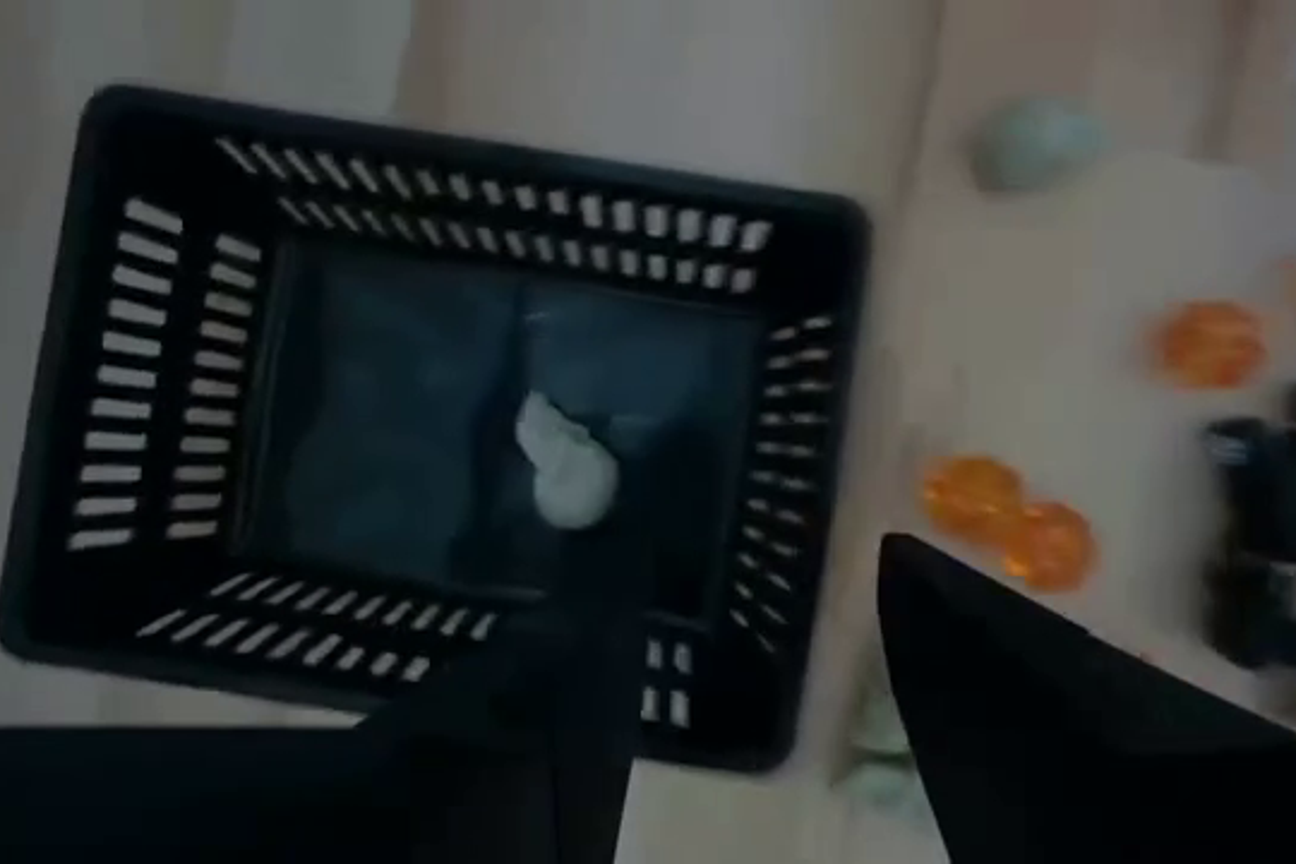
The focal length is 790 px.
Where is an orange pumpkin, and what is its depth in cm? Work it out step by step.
Location: (1210, 337)
Edge pixels: (1212, 301), (1212, 387)
Span in pixels = 387 - 301 = 86 px
True span ≈ 2.2 cm
Depth = focal length * true span / span in pixels = 790 * 2.2 / 86 = 20.2 cm
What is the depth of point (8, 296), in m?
0.20
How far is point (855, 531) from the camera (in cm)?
20.6
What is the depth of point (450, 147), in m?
0.15
